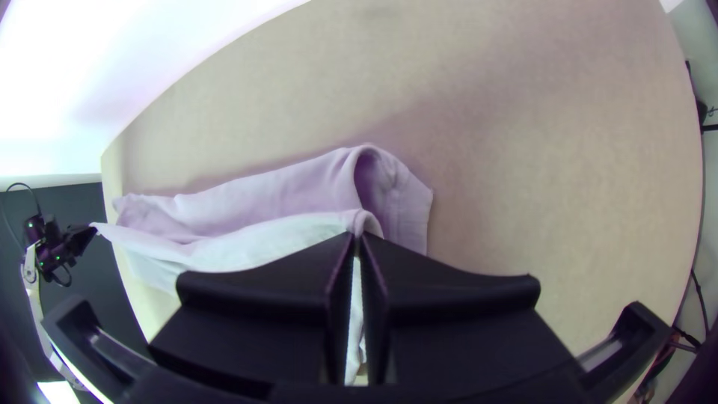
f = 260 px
Q1. What distance is the spot at (x=205, y=124) from the camera at?
A1. Approximately 9.6 inches

Q2. What's the distance from my viewpoint to the spot at (x=476, y=126)?
A2. Approximately 5.9 inches

Q3. Which is nearer to us in this shot, the spot at (x=503, y=245) or the spot at (x=173, y=64)?
A3. The spot at (x=503, y=245)

